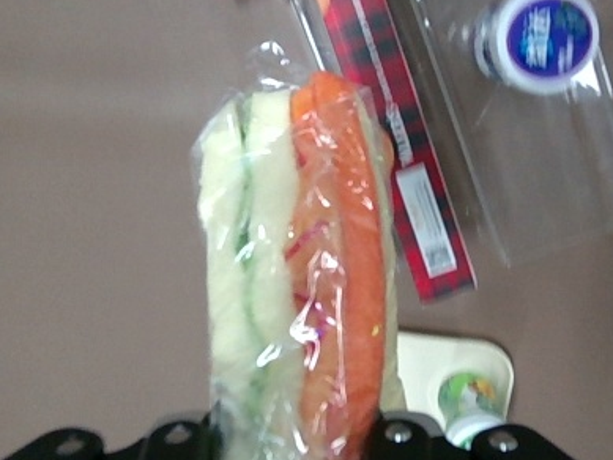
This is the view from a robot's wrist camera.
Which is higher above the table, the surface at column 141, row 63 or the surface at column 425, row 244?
surface at column 425, row 244
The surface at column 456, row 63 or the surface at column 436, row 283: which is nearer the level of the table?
surface at column 456, row 63
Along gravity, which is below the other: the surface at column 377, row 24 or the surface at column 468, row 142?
surface at column 468, row 142
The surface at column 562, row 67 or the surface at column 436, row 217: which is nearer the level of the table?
surface at column 436, row 217
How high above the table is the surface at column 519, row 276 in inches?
0
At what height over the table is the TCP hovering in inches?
14
